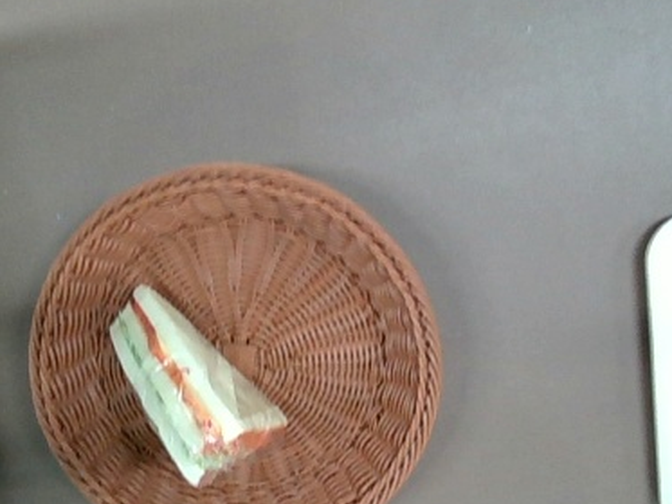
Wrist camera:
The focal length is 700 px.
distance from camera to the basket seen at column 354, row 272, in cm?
about 51.6 centimeters
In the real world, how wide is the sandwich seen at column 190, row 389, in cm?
about 6.5 centimeters
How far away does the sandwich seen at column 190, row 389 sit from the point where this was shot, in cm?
about 45.4 centimeters
